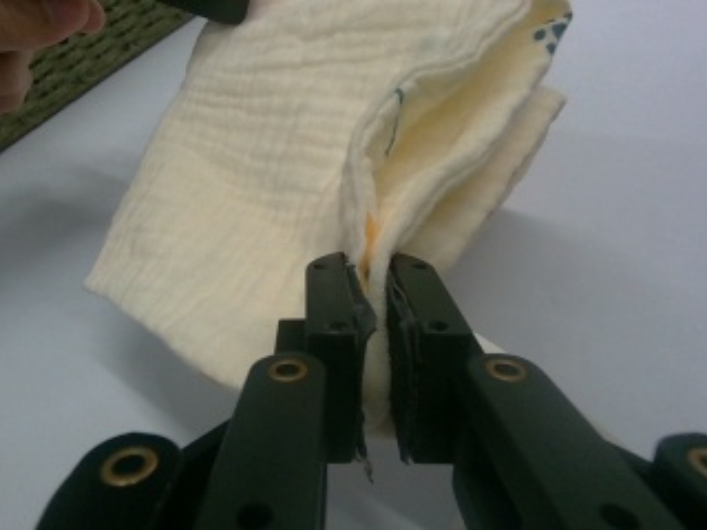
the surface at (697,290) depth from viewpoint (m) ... 0.174
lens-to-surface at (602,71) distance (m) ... 0.258
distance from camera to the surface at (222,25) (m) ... 0.194
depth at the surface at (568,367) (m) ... 0.164
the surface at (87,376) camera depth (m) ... 0.195
